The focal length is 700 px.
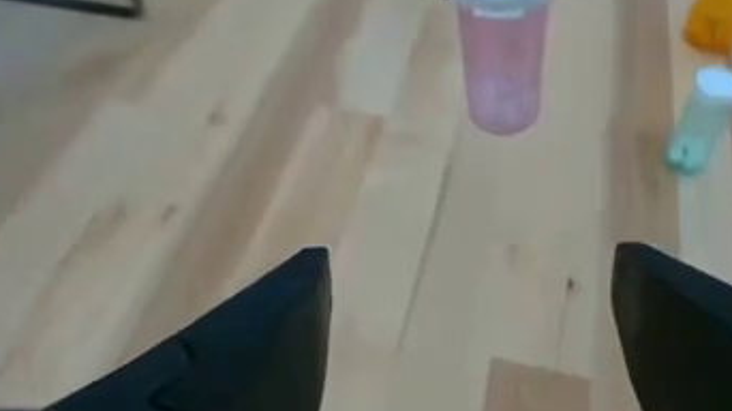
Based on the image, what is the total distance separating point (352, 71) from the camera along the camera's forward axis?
18.10 inches

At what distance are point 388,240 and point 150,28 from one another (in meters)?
0.249

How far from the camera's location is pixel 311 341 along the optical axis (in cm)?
9.3

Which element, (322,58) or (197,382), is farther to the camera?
(322,58)

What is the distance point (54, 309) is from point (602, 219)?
11.21 inches

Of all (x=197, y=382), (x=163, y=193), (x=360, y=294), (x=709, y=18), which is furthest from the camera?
(x=709, y=18)

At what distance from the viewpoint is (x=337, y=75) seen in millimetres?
458

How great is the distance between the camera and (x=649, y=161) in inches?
15.94

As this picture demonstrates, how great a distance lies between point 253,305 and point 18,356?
0.951 ft

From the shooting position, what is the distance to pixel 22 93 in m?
0.447

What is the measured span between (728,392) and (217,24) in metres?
0.471

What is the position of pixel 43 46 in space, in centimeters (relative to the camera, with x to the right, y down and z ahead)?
(-21.9, -10.9, 47.8)

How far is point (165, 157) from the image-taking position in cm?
41.0

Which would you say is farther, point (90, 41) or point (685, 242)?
point (90, 41)

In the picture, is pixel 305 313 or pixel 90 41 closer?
pixel 305 313

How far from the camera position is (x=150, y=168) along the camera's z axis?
1.329 ft

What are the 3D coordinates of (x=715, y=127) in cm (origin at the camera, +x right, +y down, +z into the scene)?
(19.7, -4.4, 37.5)

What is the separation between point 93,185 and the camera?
1.302 ft

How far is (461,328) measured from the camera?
0.336 m

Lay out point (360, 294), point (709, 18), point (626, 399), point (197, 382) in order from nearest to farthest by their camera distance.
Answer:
1. point (197, 382)
2. point (626, 399)
3. point (360, 294)
4. point (709, 18)

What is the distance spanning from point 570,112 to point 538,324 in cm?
15.9

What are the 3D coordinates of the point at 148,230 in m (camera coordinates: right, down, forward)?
(-0.114, 0.012, 0.376)

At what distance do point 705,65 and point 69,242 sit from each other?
1.372 feet
